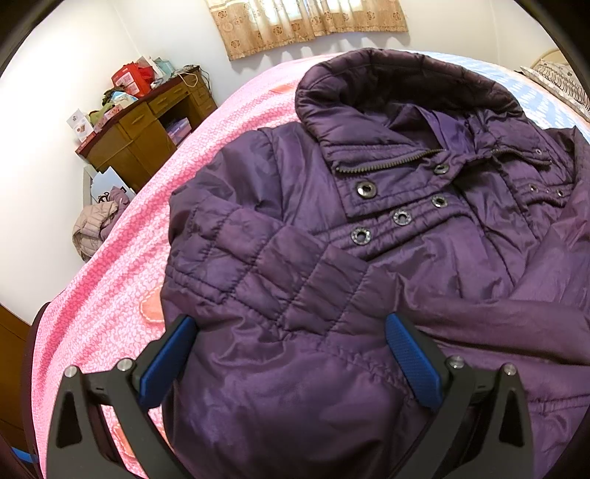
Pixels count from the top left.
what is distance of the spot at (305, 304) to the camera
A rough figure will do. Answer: 4 inches
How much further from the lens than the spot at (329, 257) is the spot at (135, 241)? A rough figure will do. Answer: 3 inches
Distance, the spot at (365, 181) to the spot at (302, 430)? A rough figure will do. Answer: 5 inches
